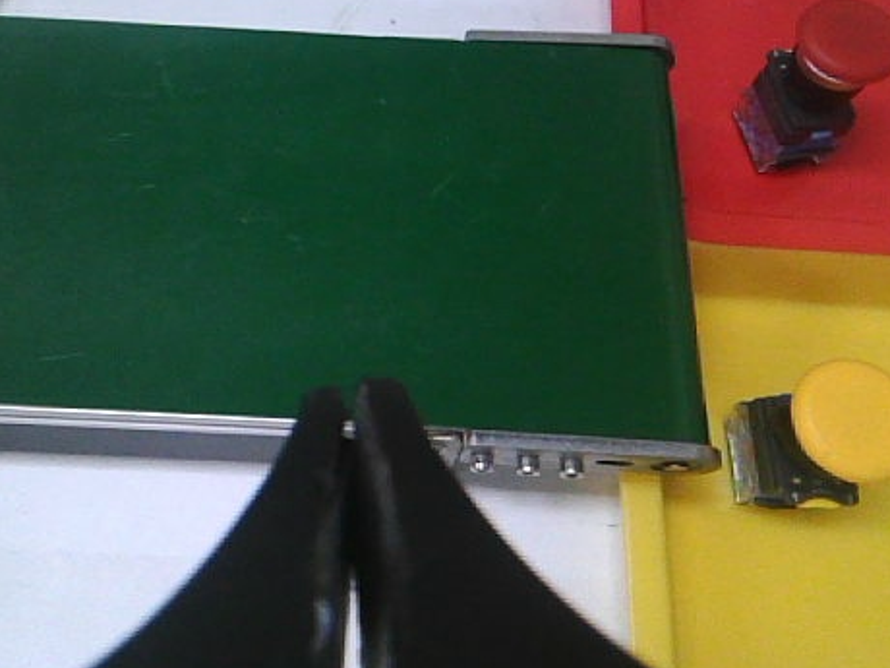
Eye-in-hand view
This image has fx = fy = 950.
Please find the distance between the red button seen at <848, 43> and the gripper's fingertips. Measure in cm. Answer in JSON.
Answer: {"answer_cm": 31}
What distance lies between the yellow button seen at <856, 417> and the tips of the gripper? Measure in cm. Answer in JSON.
Answer: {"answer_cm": 24}
